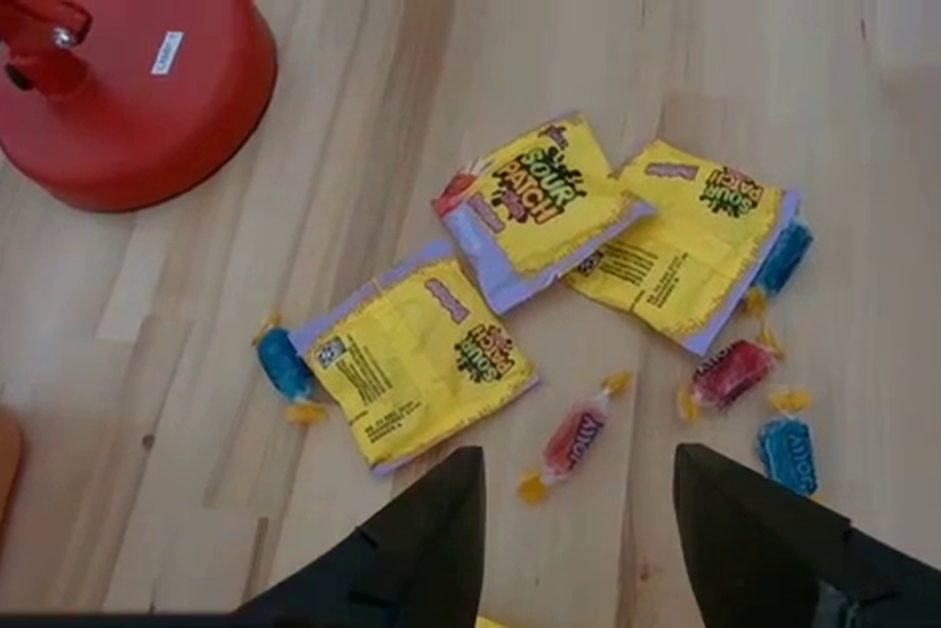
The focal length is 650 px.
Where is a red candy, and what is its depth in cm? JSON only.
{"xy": [736, 369], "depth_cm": 24.5}
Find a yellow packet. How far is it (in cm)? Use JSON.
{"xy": [413, 355], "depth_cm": 26.4}
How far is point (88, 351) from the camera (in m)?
0.302
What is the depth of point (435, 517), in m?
0.077
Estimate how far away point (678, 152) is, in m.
0.281
